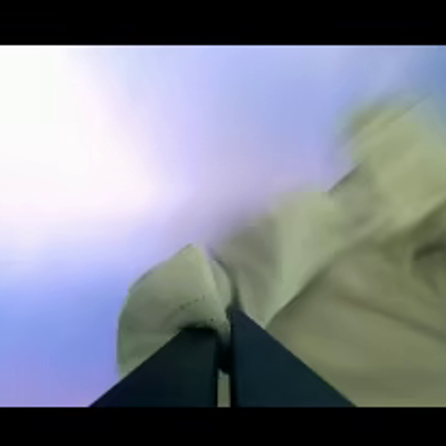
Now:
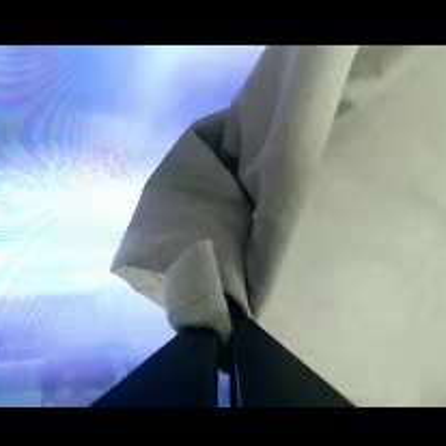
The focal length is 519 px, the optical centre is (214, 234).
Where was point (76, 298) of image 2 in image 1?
[16, 323]
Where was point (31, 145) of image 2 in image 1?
out of view
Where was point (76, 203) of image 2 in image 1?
[14, 246]
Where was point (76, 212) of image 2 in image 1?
[14, 252]
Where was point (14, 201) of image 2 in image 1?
out of view
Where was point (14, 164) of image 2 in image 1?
out of view
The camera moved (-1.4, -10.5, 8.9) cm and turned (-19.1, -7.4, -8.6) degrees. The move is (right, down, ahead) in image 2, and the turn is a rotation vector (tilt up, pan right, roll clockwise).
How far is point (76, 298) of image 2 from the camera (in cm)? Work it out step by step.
In image 1: (16, 323)
Lens distortion: small
Corrected for the turn = (16, 323) rotated by (19.1, 7.4, 8.6) degrees = (91, 124)
Parallax in y = 124 - 298 = -174 px
Pixels from centre = 124 - 234 = -110 px
Depth = (focal length * move down - pixels from centre * move ahead) / parallax = (519 * (-10.5) - (-110) * 8.9) / (-174) = (-5449.5 - (-979)) / (-174) = -4470.5 / (-174) = 25.7 cm
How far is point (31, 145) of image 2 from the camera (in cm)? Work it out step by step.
In image 1: out of view, so can't triangulate
Depth: about 21.7 cm
